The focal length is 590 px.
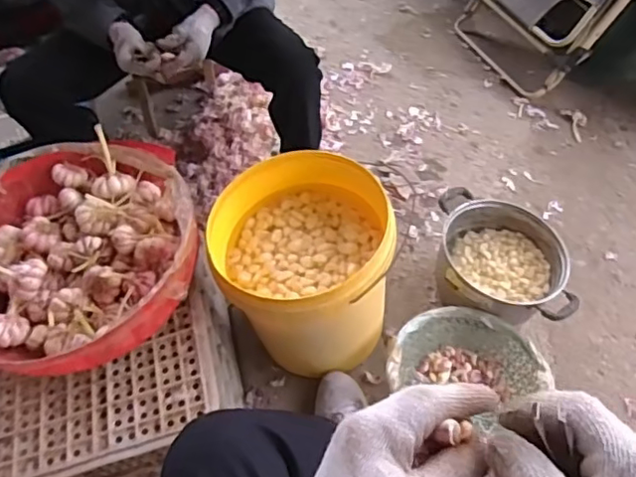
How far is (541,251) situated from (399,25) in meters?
1.484

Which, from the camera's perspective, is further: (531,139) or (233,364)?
(531,139)

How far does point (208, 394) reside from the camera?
1009mm

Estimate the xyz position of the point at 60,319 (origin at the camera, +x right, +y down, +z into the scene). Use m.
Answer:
(-0.446, 0.140, 1.064)

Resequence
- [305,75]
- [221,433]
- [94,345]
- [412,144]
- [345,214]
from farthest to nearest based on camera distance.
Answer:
[412,144], [305,75], [345,214], [94,345], [221,433]

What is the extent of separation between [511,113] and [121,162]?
1.478m

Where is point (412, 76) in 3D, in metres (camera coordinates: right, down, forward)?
(0.370, -0.631, 2.242)

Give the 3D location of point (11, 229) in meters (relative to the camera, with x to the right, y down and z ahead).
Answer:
(-0.581, -0.019, 1.168)

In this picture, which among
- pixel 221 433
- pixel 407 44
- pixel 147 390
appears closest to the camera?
pixel 221 433

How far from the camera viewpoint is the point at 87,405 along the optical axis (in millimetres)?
1040

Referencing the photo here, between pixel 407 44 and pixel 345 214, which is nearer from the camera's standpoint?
pixel 345 214

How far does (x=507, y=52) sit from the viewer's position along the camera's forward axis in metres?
2.442

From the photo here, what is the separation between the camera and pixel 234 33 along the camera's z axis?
143.0 cm

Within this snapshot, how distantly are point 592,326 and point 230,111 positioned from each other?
1.182 m

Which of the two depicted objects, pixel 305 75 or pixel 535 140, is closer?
pixel 305 75

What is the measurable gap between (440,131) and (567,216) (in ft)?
1.646

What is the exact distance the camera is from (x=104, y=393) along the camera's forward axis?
1.043 m

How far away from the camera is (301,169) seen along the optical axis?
3.680ft

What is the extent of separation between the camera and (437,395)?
0.367 meters

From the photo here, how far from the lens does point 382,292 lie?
4.026ft

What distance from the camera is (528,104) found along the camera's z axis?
7.122ft

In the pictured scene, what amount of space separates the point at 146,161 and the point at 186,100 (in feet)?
3.407

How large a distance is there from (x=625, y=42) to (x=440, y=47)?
0.719 meters
